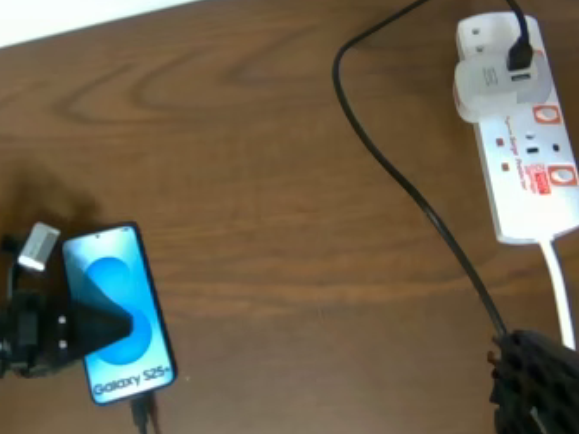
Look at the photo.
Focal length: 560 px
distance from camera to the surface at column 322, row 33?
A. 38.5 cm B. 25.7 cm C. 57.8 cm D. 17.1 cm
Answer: C. 57.8 cm
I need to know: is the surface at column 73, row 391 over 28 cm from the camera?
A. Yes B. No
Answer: A. Yes
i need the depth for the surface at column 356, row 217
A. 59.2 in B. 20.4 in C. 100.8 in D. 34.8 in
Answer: B. 20.4 in
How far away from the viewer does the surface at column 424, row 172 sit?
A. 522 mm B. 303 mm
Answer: A. 522 mm
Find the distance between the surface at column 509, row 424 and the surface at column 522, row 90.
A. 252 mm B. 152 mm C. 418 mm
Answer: C. 418 mm
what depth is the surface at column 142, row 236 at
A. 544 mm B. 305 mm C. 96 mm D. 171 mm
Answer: A. 544 mm
